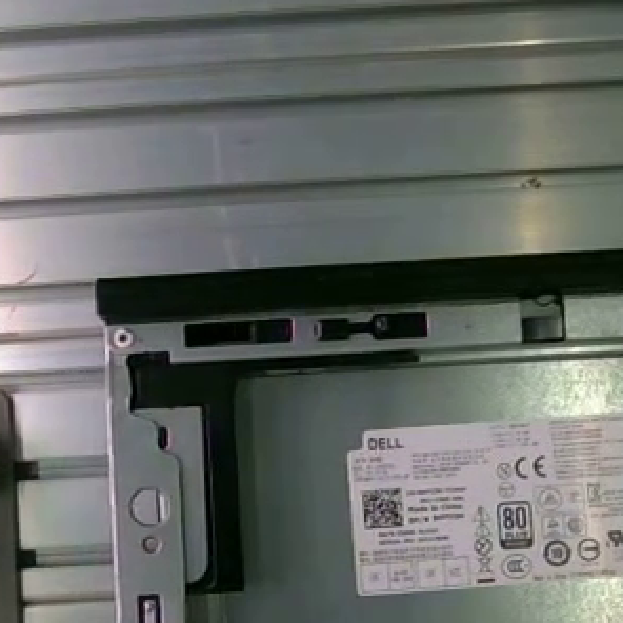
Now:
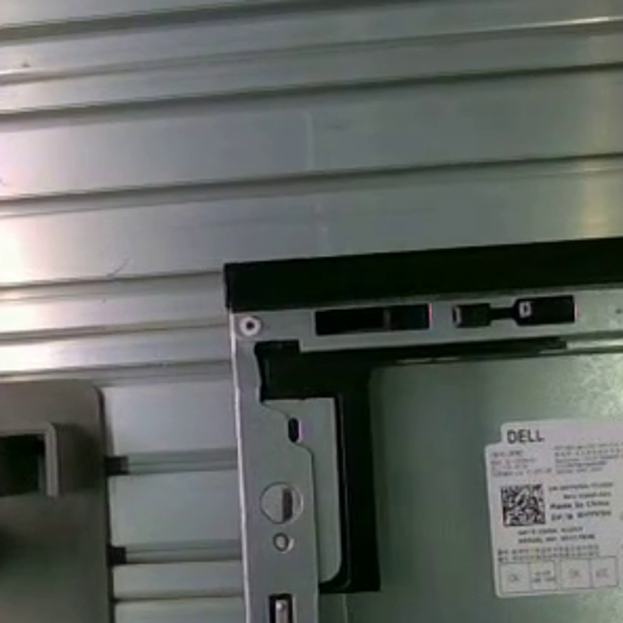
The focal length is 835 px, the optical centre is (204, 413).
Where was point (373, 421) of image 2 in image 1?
[243, 429]
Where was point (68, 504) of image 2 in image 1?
out of view
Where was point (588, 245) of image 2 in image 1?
[440, 264]
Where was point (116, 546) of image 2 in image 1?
[26, 549]
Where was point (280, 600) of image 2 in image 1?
[149, 600]
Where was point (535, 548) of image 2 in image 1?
[394, 549]
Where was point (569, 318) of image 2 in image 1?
[422, 333]
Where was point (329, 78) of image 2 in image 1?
[235, 95]
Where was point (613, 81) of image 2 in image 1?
[504, 103]
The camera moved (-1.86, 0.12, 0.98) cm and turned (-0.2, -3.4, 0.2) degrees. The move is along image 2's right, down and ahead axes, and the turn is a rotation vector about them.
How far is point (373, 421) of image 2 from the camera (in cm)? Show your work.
In image 1: (243, 429)
Lens distortion: small
With the camera's turn undone = (243, 429) rotated by (0.2, 3.4, -0.2) degrees = (293, 426)
Disparity in x = 293 - 373 = -80 px
Pixels from centre = 293 - 204 = 89 px
Depth = (focal length * move right - pixels from centre * move ahead) / disparity = (835 * (-1.86) - 89 * 0.98) / (-80) = (-1553.1 - 87.22) / (-80) = -1640.32 / (-80) = 20.5 cm
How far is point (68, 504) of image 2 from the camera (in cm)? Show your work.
In image 1: out of view, so can't triangulate
Depth: about 36.6 cm
